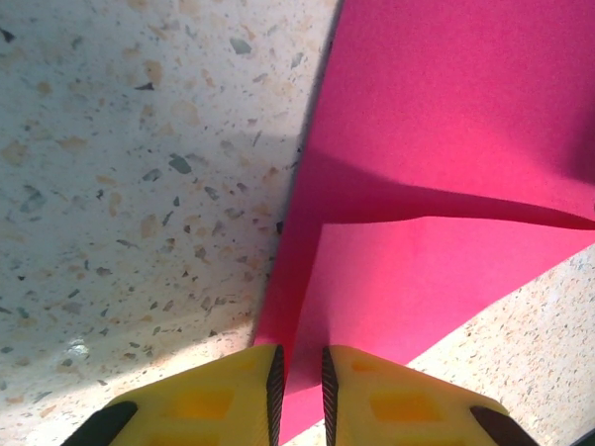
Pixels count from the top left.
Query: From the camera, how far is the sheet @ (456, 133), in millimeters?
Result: 105mm.
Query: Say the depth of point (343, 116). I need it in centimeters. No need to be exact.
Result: 9cm.
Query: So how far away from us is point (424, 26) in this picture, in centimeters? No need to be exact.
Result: 9cm.
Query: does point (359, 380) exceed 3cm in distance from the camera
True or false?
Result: True.
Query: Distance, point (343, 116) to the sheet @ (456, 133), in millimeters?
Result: 36mm.
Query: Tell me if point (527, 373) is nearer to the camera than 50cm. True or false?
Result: True.
